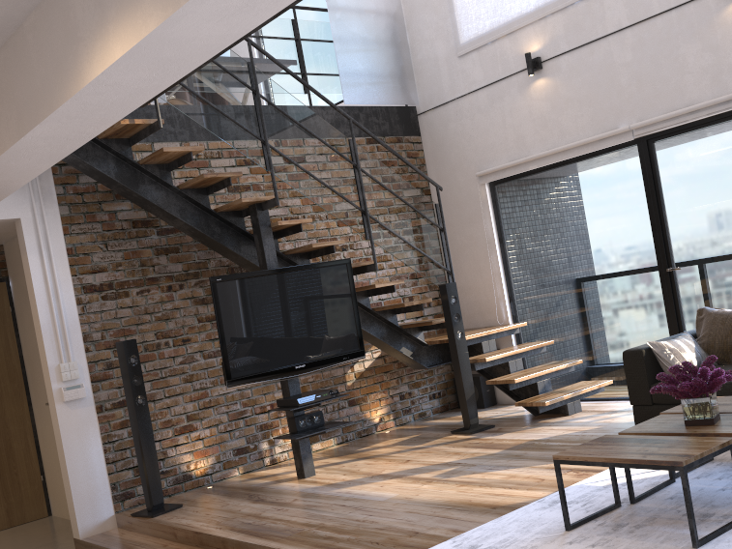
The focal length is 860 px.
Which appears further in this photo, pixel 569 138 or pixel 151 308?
pixel 569 138

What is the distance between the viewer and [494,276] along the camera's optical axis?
7.90m

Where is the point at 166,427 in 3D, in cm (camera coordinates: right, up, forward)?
(-149, -114, 633)

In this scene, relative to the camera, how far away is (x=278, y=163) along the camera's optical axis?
6.11 meters

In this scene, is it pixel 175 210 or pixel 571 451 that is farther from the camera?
pixel 175 210

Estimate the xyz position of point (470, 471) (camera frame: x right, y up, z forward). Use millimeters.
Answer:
(665, -1253, 5411)

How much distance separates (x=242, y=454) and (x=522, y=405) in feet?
7.34

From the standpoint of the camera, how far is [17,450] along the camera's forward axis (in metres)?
7.30

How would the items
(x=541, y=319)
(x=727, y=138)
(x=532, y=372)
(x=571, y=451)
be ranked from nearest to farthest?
(x=571, y=451) < (x=727, y=138) < (x=532, y=372) < (x=541, y=319)

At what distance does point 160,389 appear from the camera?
6.34 meters

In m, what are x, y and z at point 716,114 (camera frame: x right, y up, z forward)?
(2.48, 1.13, 6.20)

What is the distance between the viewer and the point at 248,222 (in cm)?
704

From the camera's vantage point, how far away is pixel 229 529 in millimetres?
4970

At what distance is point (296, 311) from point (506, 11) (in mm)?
3330

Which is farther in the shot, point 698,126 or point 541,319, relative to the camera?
point 541,319

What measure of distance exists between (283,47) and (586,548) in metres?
5.40

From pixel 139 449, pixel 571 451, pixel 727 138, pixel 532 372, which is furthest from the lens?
pixel 532 372

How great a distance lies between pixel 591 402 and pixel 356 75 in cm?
357

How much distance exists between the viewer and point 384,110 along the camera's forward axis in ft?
26.7

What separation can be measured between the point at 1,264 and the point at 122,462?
245 cm

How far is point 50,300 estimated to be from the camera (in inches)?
233

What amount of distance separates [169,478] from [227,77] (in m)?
2.93

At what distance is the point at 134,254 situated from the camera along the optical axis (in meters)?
6.36
